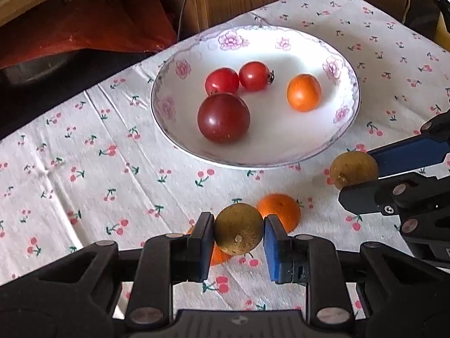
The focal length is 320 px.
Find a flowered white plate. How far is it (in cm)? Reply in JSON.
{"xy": [283, 136], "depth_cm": 26.4}
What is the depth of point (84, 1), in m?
0.366
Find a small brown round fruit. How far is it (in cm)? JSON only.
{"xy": [237, 231], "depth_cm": 14.1}
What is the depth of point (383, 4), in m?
0.510
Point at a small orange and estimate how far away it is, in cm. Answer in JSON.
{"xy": [304, 92], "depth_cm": 26.1}
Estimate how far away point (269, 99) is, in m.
0.292
